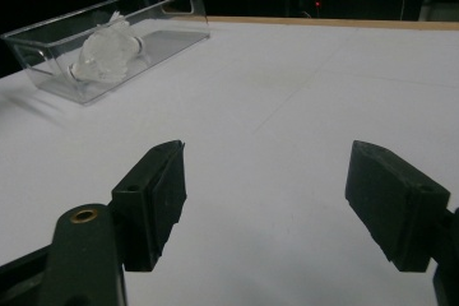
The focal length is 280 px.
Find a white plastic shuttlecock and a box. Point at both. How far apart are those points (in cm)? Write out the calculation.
White plastic shuttlecock: pixel (112, 46), depth ≈ 34.5 cm
Box: pixel (84, 50), depth ≈ 32.0 cm
Offset across the image ≈ 2.5 cm
Depth offset = 34.5 − 32.0 = 2.5 cm
Total distance = √(offset across the image² + depth offset²) = √(2.5² + 2.5²) = 3.5 cm
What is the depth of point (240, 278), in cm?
14.8
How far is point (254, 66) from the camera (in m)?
0.355
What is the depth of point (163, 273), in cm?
15.8
